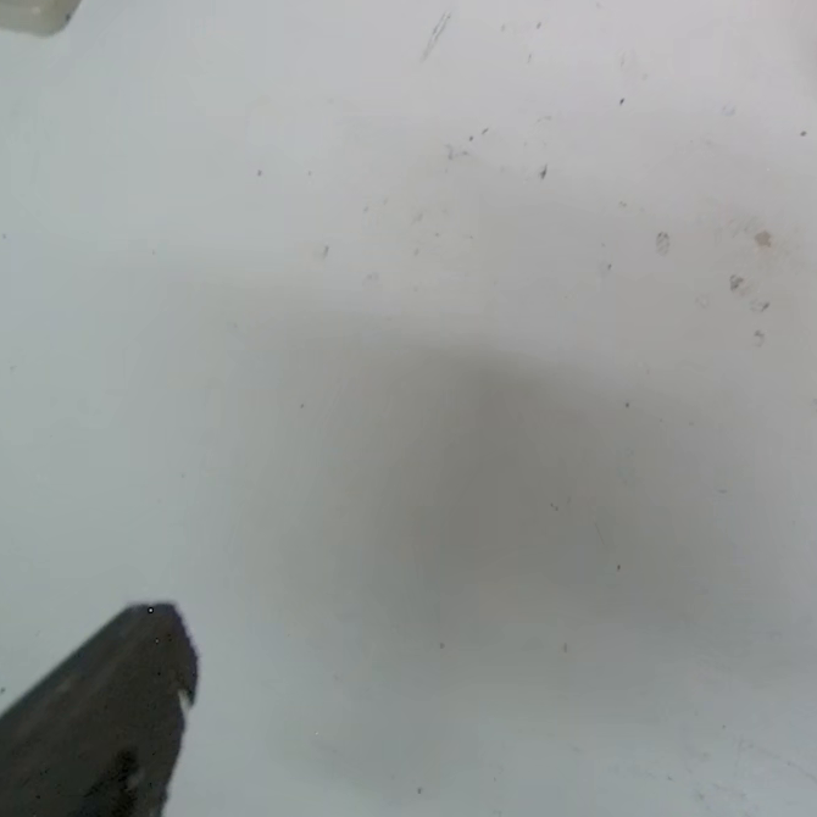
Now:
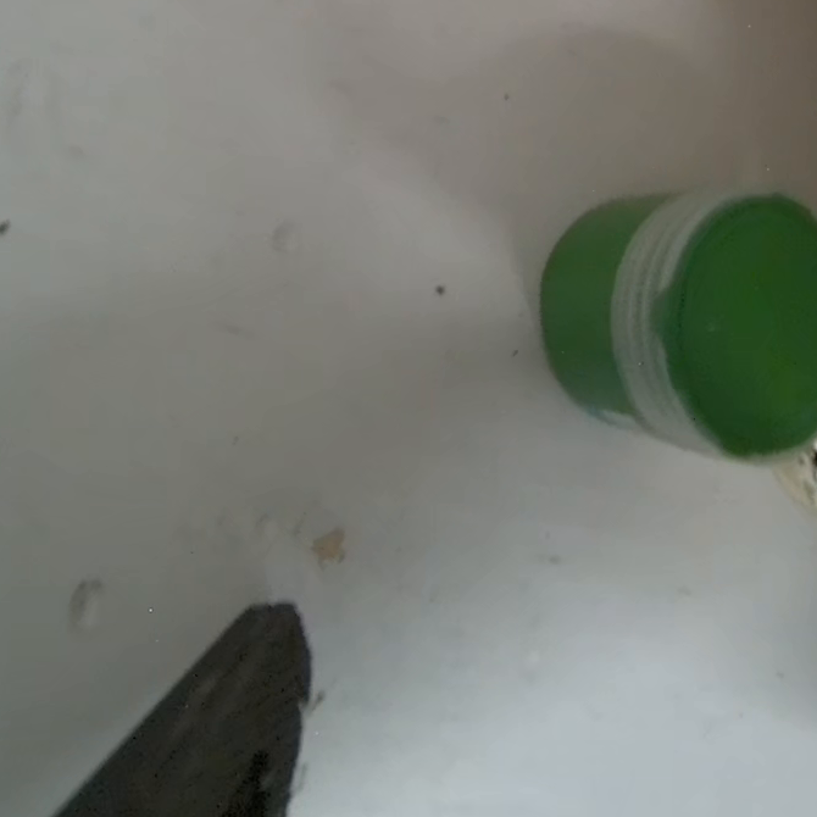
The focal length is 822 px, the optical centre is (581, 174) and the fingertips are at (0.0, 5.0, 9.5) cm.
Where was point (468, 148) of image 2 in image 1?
[810, 74]
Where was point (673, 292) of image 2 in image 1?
out of view
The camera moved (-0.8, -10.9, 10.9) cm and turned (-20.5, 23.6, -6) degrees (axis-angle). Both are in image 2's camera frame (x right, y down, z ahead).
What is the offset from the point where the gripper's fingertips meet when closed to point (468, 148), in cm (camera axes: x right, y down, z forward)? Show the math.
Match in image 1: (810, 74)
Lens distortion: small
Corrected for the turn = (810, 74) rotated by (20.5, -23.6, 6) degrees = (495, -238)
Shift in y = -238 - 148 = -386 px
Pixels from centre = -238 - 174 = -412 px
Depth = (focal length × move down - pixels from centre × move ahead) / shift = (822 × (-10.9) - (-412) × 10.9) / (-386) = (-8959.8 - (-4490.8)) / (-386) = -4469 / (-386) = 11.6 cm
Right of the camera = (x - centre x) × depth / focal length = (468 - 581) × 11.6 / 822 = -1.6 cm
Down from the camera = (y - centre y) × depth / focal length = (148 - 174) × 11.6 / 822 = -0.4 cm
Offset = (right, down, depth) - fingertips = (-1.6, -0.4, 11.6) - (0.0, 5.0, 9.5) = (-1.6, -5.4, 2.1) cm
Between the fingers? no
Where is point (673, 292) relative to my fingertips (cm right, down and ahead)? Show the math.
Match in image 1: out of view, so can't triangulate
Estimated depth ≈ 9.6 cm
Right of the camera = (x - centre x) × depth / focal length = (673 - 581) × 9.6 / 822 = 1.1 cm
Down from the camera = (y - centre y) × depth / focal length = (292 - 174) × 9.6 / 822 = 1.4 cm
Offset = (right, down, depth) - fingertips = (1.1, 1.4, 9.6) - (0.0, 5.0, 9.5) = (1.1, -3.6, 0.1) cm
Between the fingers? no
